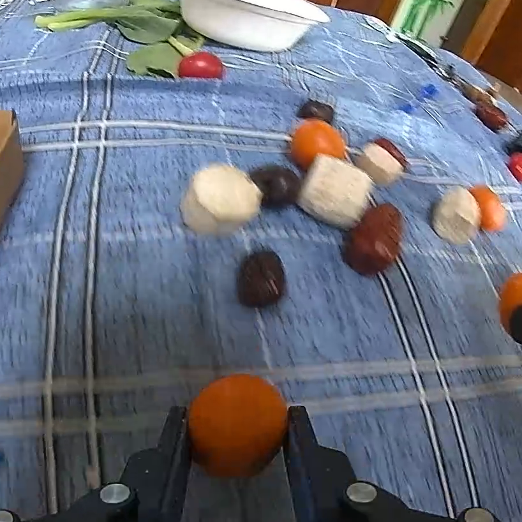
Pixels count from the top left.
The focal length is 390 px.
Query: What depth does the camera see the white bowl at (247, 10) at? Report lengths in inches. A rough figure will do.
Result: 10 in
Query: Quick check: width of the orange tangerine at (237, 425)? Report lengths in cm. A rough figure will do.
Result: 3 cm
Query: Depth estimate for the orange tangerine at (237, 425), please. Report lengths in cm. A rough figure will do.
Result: 10 cm
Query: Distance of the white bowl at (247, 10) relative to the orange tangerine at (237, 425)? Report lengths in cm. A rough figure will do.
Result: 31 cm
